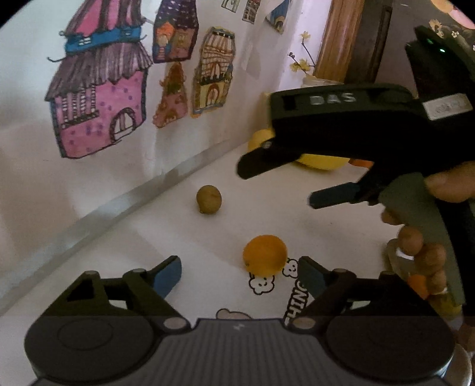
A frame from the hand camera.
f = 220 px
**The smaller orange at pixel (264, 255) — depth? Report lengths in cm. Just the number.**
16.2

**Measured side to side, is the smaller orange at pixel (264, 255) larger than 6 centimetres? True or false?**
false

